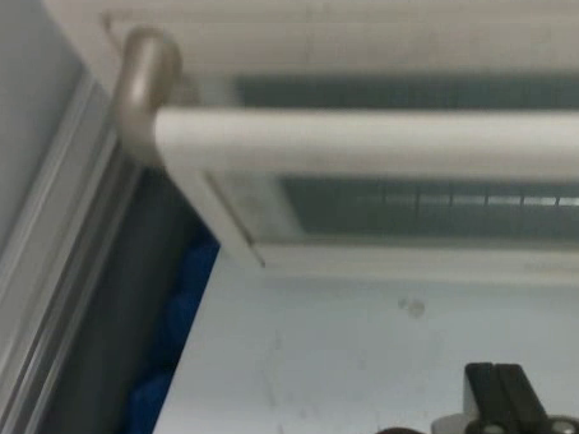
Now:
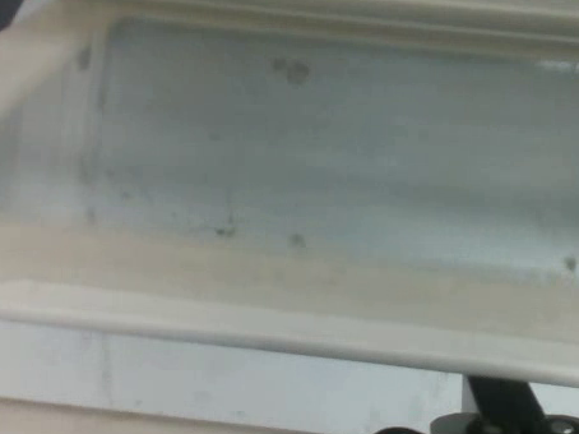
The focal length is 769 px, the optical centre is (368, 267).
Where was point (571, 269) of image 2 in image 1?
out of view
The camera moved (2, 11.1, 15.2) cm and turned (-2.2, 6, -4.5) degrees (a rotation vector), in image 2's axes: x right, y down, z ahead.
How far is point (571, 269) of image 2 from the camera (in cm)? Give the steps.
Same point in image 1: out of view, so can't triangulate
Depth by eye ≈ 38.2 cm
